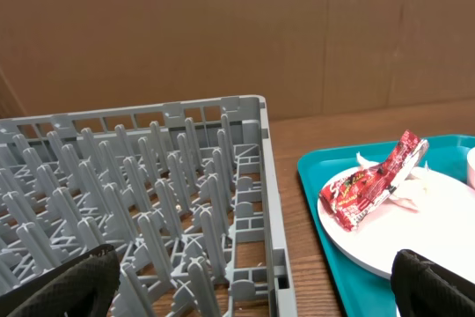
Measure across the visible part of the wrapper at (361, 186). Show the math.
Physical size ≈ 13.0 cm
Edges: (332, 214), (415, 136)
Size in the image = sqrt((415 - 332)^2 + (214 - 136)^2) = 114 px
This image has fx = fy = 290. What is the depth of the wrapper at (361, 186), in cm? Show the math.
Depth = focal length * physical size / size in the image = 290 * 13.0 / 114 = 33.1 cm
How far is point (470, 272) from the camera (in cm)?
25.4
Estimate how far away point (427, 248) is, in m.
0.285
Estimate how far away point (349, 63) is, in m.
0.569
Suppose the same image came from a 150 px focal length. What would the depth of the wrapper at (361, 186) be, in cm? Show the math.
Depth = focal length * physical size / size in the image = 150 * 13.0 / 114 = 17.1 cm
